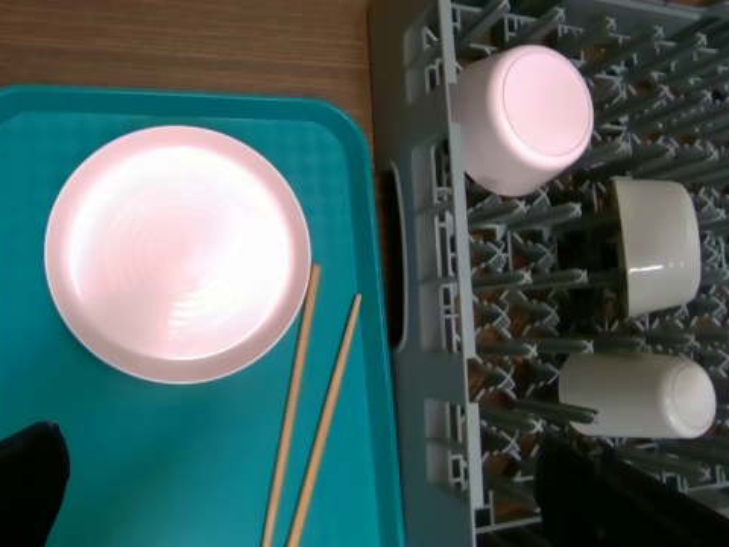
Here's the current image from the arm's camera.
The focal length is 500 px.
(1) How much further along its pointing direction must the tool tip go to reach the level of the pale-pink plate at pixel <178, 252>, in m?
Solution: 0.268 m.
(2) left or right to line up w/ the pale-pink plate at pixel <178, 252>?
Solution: Left.
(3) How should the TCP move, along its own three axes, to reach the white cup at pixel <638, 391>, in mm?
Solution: 248 mm to the right, 164 mm down and 217 mm forward.
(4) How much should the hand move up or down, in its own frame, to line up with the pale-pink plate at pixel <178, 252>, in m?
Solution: 0.075 m down.
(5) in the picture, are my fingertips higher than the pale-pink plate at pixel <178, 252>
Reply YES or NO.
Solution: NO.
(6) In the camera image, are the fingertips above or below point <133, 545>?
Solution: Above.
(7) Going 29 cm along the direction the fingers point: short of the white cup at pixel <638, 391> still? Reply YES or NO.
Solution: NO.
